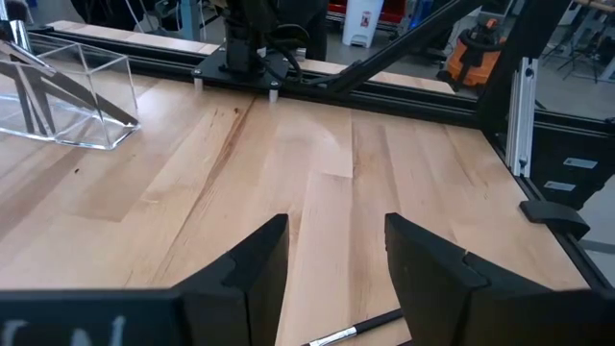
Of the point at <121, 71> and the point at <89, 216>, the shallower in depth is the point at <89, 216>.
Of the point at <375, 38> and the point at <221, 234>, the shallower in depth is the point at <221, 234>.
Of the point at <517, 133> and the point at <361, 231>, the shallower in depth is the point at <361, 231>.
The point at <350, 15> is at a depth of 3450mm.
